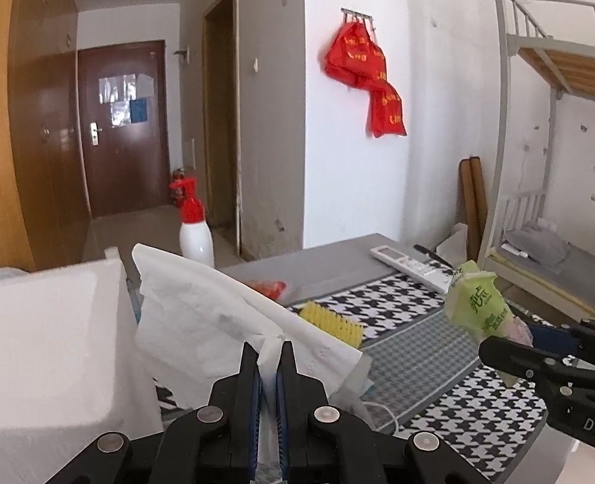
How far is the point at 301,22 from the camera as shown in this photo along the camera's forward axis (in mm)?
1242

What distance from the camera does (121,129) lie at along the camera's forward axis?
10.221 ft

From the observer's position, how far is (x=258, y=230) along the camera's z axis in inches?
81.13

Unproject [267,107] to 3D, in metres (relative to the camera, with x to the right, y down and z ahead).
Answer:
(-0.150, -0.739, 1.659)

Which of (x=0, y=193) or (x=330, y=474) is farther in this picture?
(x=0, y=193)

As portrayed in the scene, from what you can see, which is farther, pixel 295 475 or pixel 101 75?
pixel 101 75

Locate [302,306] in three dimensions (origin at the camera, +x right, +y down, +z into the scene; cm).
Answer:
(0.8, 9.6, 47.2)

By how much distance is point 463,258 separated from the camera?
2.126 metres

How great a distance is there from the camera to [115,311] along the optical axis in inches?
6.75

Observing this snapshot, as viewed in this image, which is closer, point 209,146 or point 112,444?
point 112,444

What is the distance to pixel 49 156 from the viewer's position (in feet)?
4.945

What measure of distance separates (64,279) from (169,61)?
3843 millimetres

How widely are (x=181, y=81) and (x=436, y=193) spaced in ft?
9.405

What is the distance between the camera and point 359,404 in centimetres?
29.9

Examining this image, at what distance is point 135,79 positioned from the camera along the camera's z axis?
2.997 meters

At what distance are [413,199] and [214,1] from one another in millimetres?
2128

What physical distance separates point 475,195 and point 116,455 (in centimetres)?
263.0
